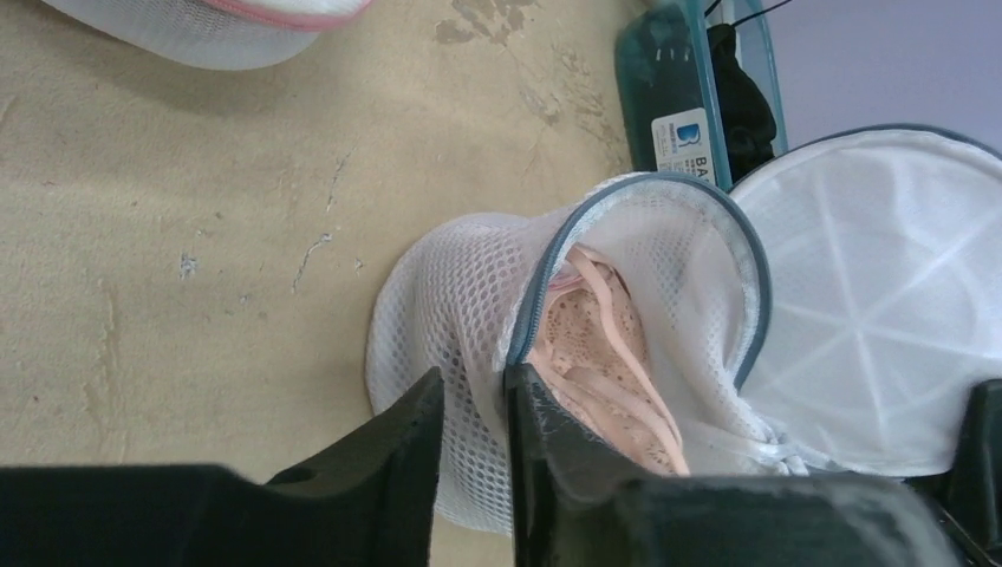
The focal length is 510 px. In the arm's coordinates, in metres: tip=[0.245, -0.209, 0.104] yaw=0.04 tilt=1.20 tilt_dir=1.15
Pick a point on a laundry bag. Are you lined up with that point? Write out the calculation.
Laundry bag: pixel (658, 223)
Spot straight below the gripper: (482, 374)
Offset right in the picture ≈ 0.076 m
Offset up in the picture ≈ 0.058 m
Picture right, in the arm's axes = (cos(yaw), sin(yaw)) = (cos(0.04), sin(0.04)) = (0.999, 0.040)
Picture up, in the arm's axes = (-sin(yaw), cos(yaw)) = (-0.040, 0.999)
Move = offset right × picture right + offset up × picture up = 0.076 × (0.999, 0.040) + 0.058 × (-0.040, 0.999) = (0.074, 0.061) m
Goal = tip + move = (0.245, -0.209) + (0.074, 0.061) = (0.319, -0.148) m
Length of the move = √(0.074² + 0.061²) = 0.096 m
Lined up (within 0.02 m)? 0.096 ≥ 0.02, so no
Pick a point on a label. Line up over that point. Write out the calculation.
Label: pixel (680, 130)
Spot straight below the gripper: (482, 374)
Offset right in the picture ≈ 0.271 m
Offset up in the picture ≈ 0.192 m
Picture right, in the arm's axes = (cos(yaw), sin(yaw)) = (cos(0.04), sin(0.04)) = (0.999, 0.040)
Picture up, in the arm's axes = (-sin(yaw), cos(yaw)) = (-0.040, 0.999)
Move = offset right × picture right + offset up × picture up = 0.271 × (0.999, 0.040) + 0.192 × (-0.040, 0.999) = (0.263, 0.203) m
Goal = tip + move = (0.245, -0.209) + (0.263, 0.203) = (0.508, -0.006) m
Length of the move = √(0.263² + 0.203²) = 0.332 m
Lined up before the move (within 0.02 m)? 0.332 ≥ 0.02, so no
